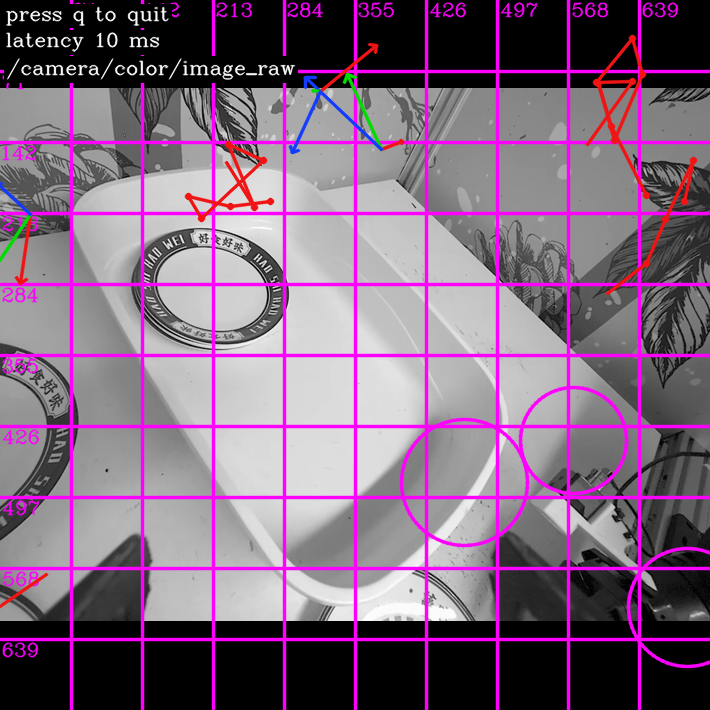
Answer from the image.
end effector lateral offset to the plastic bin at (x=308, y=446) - Left: 0.8cm
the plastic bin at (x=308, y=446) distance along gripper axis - 24.5cm
